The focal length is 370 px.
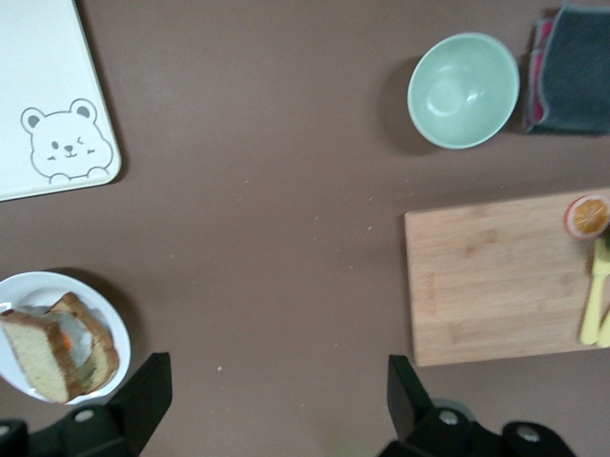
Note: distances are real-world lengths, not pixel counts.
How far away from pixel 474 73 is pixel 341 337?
395mm

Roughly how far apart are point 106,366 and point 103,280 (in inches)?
5.00

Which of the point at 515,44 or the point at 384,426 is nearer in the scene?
the point at 515,44

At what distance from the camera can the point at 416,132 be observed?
47.0cm

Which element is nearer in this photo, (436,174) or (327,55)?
(327,55)

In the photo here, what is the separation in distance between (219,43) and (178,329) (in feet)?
1.351

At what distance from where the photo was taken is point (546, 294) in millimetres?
508

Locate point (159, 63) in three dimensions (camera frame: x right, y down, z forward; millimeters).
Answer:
(-186, -210, 461)

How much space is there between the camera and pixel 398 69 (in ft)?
1.478

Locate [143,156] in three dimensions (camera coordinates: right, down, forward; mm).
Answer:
(-221, -99, 494)

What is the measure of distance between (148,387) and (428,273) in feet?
1.443

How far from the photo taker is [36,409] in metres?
0.627

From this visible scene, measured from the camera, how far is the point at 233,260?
1.739 feet

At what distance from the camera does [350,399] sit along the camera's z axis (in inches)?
23.12

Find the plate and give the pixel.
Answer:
(29,286)

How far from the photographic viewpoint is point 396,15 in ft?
1.424

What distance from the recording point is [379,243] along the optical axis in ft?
1.681

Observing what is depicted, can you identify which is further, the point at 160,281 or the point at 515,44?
the point at 160,281
